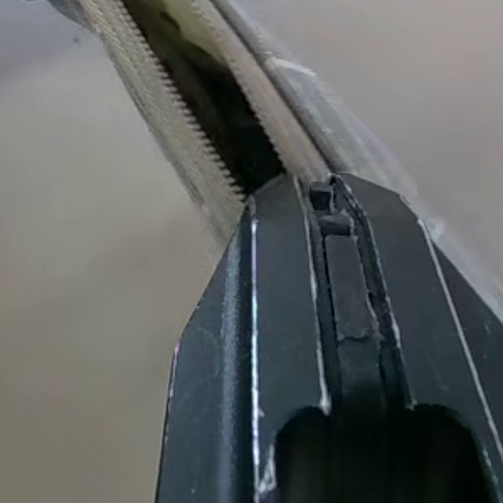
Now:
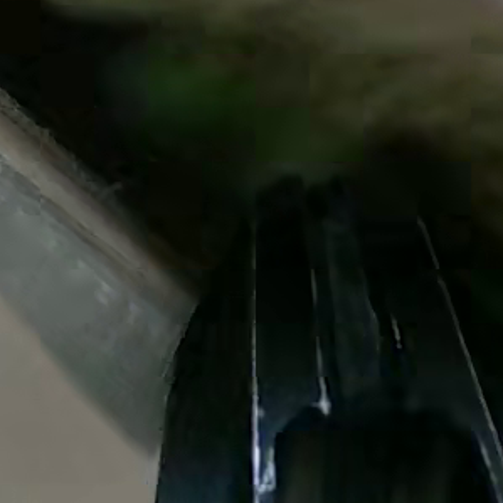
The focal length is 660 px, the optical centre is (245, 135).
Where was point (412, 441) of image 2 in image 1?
on the gripper
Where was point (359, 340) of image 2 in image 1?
on the gripper
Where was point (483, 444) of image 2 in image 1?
on the gripper
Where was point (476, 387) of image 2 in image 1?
on the gripper
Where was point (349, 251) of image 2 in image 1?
on the gripper
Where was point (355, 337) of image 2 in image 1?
on the gripper
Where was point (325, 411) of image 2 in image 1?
on the gripper
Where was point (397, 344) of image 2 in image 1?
on the gripper
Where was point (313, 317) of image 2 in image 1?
on the gripper
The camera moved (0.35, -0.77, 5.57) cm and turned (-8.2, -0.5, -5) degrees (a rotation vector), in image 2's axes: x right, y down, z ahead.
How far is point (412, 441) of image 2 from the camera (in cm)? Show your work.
Match in image 1: it moves with the camera, so can't triangulate
Depth ≈ 5.7 cm
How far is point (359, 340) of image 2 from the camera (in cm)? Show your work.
Match in image 1: it moves with the camera, so can't triangulate
Depth ≈ 6.2 cm
